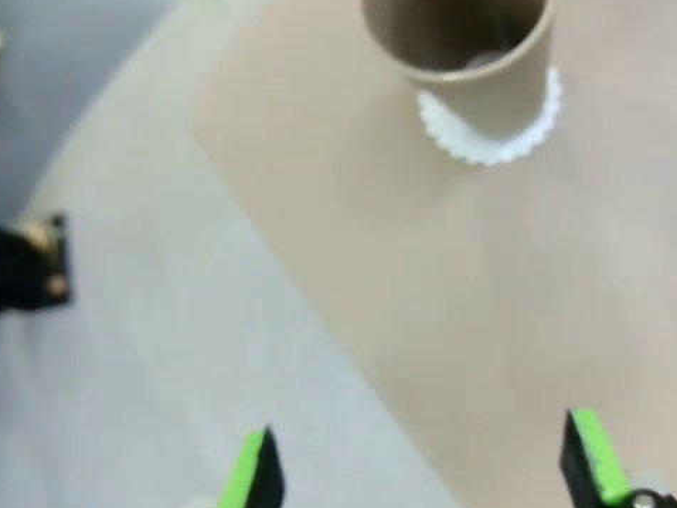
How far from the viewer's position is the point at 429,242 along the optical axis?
0.353m

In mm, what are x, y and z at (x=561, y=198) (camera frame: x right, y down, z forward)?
(146, -37, 318)

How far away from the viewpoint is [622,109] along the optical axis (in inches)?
11.85

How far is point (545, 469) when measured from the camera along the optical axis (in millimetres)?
318

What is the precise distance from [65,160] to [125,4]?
0.582 m

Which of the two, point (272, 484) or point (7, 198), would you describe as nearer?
point (272, 484)

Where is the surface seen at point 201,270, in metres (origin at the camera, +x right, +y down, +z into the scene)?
(-0.291, 0.035, 1.076)

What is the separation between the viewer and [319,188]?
0.388 meters

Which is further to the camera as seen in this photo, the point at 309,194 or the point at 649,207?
the point at 309,194

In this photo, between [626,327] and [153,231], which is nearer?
[626,327]

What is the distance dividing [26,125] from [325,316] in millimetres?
1807

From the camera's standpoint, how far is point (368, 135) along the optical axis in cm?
37.2

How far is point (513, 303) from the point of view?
0.331m

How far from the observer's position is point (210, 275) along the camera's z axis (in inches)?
41.98

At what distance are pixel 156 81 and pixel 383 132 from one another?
99.9 cm

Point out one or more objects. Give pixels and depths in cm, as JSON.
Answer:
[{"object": "tan cup", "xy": [461, 6], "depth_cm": 27.8}]

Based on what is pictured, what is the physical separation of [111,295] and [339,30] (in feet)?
3.353

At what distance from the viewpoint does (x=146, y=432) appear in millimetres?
1137
